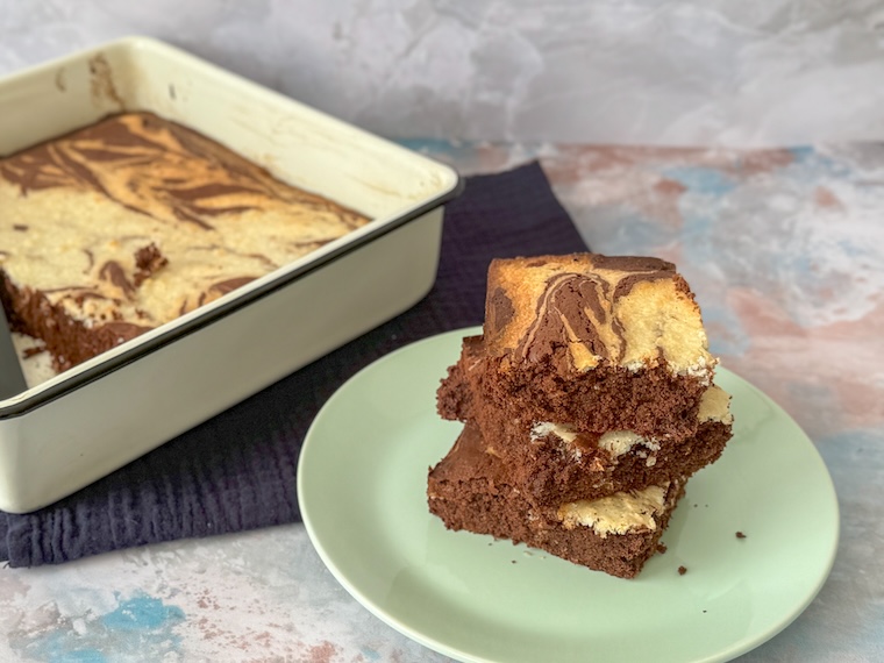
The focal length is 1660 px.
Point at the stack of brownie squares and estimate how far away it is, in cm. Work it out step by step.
Location: (580, 410)
Edges: (534, 547), (632, 258)
Size in pixels = √((632 - 534)² + (547 - 258)²) = 305 px
Physical size ≈ 9.8 cm
Distance = focal length × physical size / size in pixels = 1660 × 9.8 / 305 = 53.3 cm
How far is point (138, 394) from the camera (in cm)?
56.9
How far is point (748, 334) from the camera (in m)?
0.687
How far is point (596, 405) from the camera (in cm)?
52.0
